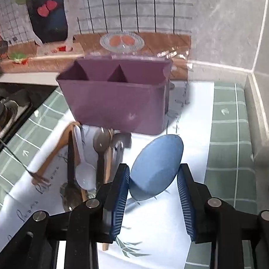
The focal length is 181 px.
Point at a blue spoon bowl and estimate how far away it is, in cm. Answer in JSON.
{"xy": [157, 167], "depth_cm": 11.2}
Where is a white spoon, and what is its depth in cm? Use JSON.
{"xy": [84, 172], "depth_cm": 26.7}
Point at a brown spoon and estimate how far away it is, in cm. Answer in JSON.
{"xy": [101, 141], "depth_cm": 30.7}
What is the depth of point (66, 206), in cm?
22.5
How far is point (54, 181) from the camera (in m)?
0.255
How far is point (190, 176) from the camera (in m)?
0.100
